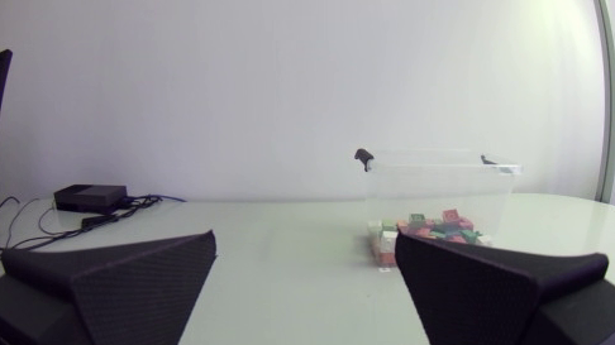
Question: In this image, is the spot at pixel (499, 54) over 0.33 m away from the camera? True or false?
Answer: True

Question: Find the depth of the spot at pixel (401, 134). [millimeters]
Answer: It's 794 mm away.

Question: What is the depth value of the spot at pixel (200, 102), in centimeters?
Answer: Approximately 75.6 cm.

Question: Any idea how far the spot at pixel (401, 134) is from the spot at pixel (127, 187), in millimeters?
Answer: Approximately 873 mm.

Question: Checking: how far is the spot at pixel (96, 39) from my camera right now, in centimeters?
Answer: Estimated at 68.7 cm.

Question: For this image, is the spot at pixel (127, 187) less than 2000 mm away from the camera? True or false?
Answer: True

